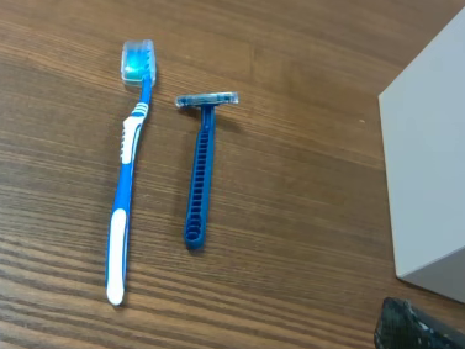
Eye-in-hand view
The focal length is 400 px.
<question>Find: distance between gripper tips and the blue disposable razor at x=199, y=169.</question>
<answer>16.2 centimeters</answer>
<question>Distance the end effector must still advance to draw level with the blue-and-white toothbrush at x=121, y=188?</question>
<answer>12.9 centimeters</answer>
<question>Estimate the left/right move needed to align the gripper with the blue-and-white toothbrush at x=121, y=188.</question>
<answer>3.7 centimeters left</answer>
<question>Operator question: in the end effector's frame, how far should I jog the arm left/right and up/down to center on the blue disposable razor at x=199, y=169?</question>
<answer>0.8 centimeters right; 3.5 centimeters down</answer>
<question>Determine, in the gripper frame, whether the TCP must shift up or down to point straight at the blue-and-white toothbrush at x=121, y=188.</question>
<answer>down</answer>
